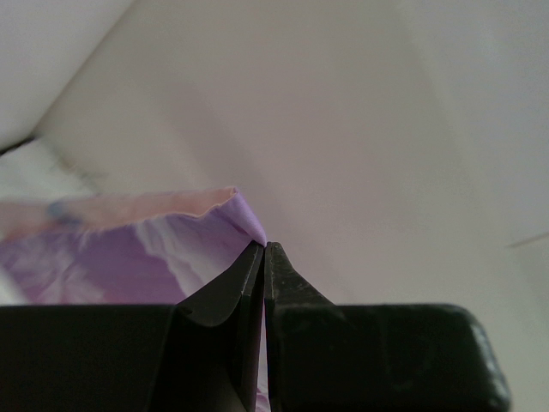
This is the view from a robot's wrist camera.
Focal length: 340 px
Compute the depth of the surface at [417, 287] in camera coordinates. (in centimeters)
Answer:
Roughly 61.6 cm.
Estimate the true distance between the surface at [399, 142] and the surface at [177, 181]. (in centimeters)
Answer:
I get 35.6 cm.
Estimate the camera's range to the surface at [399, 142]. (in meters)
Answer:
That's 0.479 m.
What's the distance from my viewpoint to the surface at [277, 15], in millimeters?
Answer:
It's about 415 mm away.
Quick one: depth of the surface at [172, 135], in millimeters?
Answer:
521 mm, roughly.
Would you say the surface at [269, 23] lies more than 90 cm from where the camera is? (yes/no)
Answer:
no
